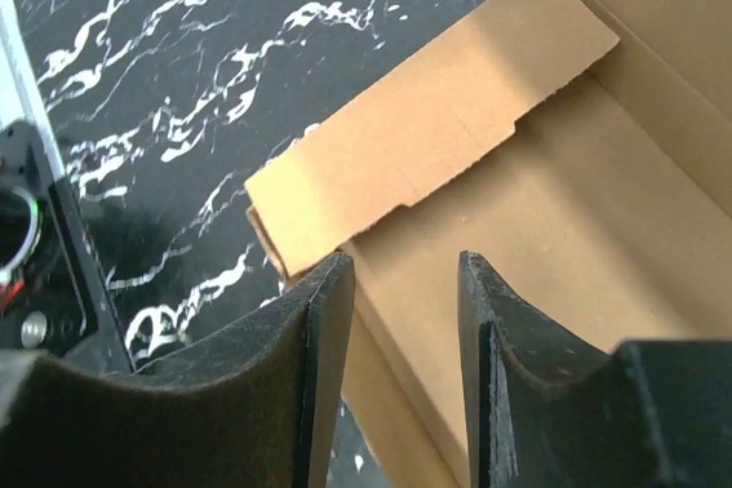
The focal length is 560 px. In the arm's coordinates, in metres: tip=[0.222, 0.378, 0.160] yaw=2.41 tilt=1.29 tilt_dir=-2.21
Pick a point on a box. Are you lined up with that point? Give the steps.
Box: pixel (697, 158)
Going straight down, the gripper lands at: (499, 342)
Gap right in the picture ≈ 0.098 m
Gap up in the picture ≈ 0.070 m
Picture right, in the arm's axes = (cos(yaw), sin(yaw)) = (cos(2.41), sin(2.41)) = (-0.744, 0.668)
Picture up, in the arm's axes = (-sin(yaw), cos(yaw)) = (-0.668, -0.744)
Move = gap right · picture right + gap up · picture up = 0.098 · (-0.744, 0.668) + 0.070 · (-0.668, -0.744) = (-0.120, 0.013) m
Target = tip + move = (0.222, 0.378) + (-0.120, 0.013) = (0.102, 0.391) m
Distance to move = √((-0.120)² + 0.013²) = 0.121 m
Lined up (within 0.02 m)? 0.121 ≥ 0.02, so no
